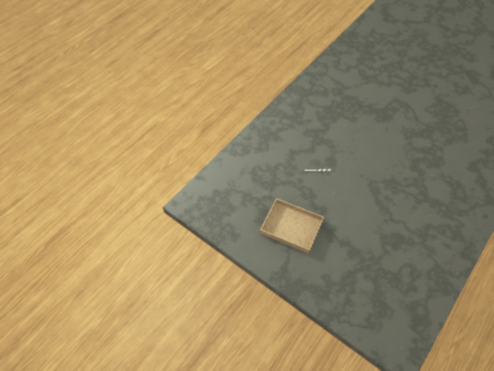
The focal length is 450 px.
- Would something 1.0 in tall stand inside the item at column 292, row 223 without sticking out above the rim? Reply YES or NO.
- NO.
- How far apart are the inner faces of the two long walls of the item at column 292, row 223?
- 3.8 in.
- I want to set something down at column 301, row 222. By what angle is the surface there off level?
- 0 deg.
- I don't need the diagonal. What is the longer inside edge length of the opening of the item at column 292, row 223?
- 4.8 in.
